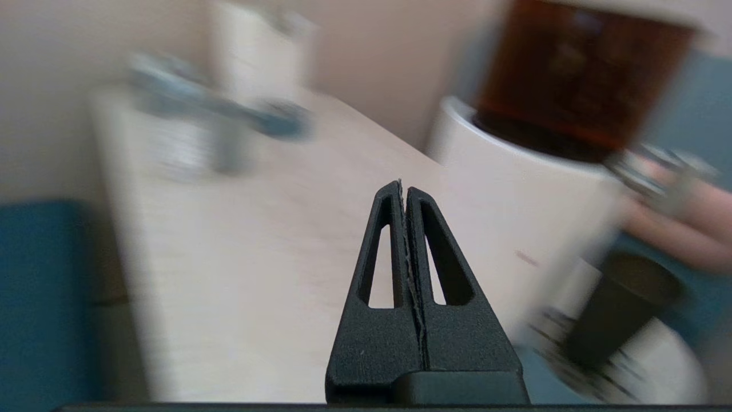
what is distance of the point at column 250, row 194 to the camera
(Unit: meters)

0.679 m

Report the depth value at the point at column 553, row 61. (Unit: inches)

13.3 in

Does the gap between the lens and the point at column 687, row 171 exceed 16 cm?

yes

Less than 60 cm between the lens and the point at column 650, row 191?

yes

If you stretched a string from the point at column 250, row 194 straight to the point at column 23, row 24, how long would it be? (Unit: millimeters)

737 mm

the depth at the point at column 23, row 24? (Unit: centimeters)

86.4 cm

